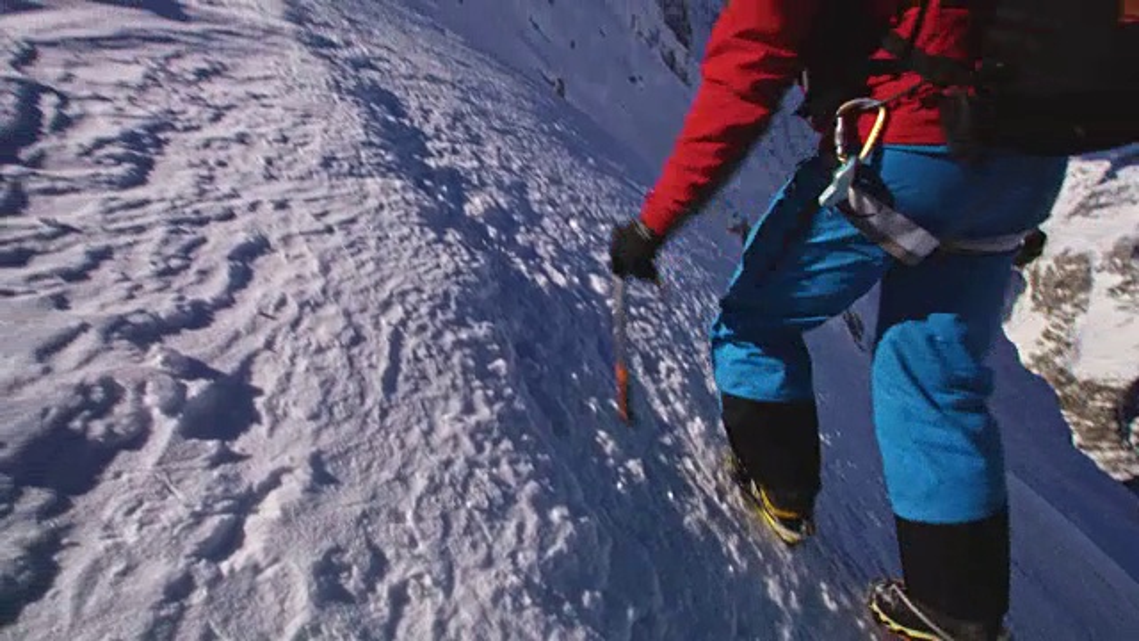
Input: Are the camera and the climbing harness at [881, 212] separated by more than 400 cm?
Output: No.
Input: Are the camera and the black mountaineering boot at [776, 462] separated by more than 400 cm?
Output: No.
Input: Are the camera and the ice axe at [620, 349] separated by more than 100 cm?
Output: Yes.
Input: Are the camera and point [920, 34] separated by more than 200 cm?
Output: No.
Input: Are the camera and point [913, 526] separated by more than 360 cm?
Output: No.
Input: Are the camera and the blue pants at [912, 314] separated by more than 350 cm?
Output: No.
